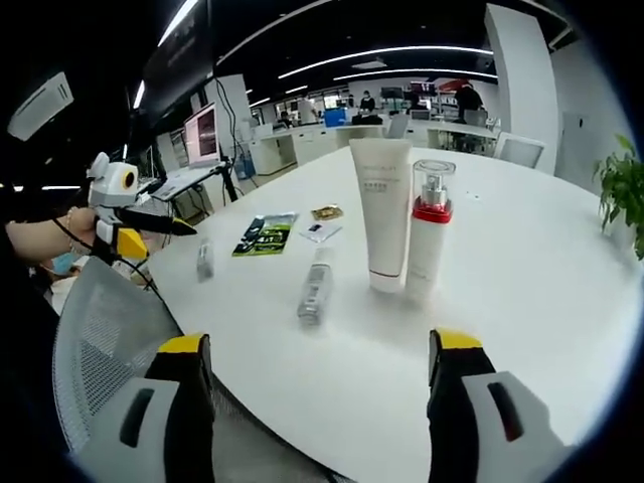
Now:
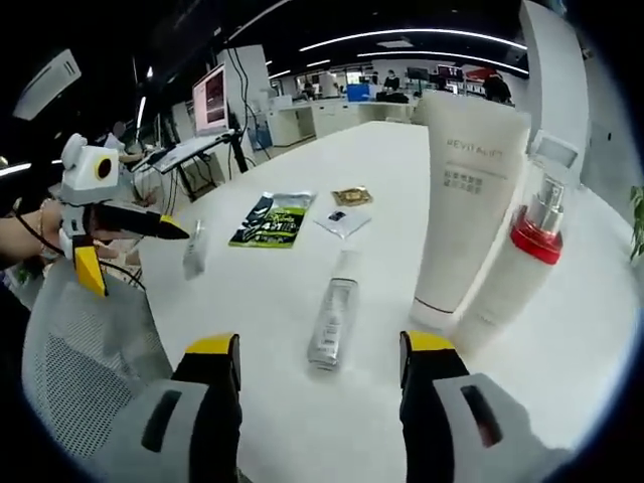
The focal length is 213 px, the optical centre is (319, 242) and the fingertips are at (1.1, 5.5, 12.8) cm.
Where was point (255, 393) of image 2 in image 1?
[259, 352]
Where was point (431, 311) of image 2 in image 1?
[381, 277]
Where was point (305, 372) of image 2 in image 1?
[296, 330]
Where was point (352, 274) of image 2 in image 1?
[326, 261]
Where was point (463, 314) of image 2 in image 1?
[406, 276]
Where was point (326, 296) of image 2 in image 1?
[308, 276]
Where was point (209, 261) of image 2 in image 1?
[217, 268]
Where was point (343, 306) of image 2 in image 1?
[320, 281]
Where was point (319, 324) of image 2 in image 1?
[304, 292]
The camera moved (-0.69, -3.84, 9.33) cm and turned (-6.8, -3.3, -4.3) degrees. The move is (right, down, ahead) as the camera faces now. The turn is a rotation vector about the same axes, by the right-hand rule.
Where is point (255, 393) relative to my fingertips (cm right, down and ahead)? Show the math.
Same point in image 1: (259, 352)
Lens distortion: too large to triangulate
Depth by eye ~ 14.8 cm
Right of the camera ~ -5.7 cm
Down from the camera ~ 13.5 cm
From the fingertips = (right, down, depth) - fingertips = (-5.7, 13.5, 14.8) - (1.1, 5.5, 12.8) = (-6.8, 8.0, 2.0) cm
Is that point where the fingertips would close? no
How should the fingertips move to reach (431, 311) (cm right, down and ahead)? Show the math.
Same point in image 1: (381, 277)
Lens distortion: too large to triangulate
Depth by eye ~ 15.8 cm
Right of the camera ~ 9.6 cm
Down from the camera ~ 5.9 cm
From the fingertips = (right, down, depth) - fingertips = (9.6, 5.9, 15.8) - (1.1, 5.5, 12.8) = (8.5, 0.4, 3.0) cm
Is that point where the fingertips would close? no
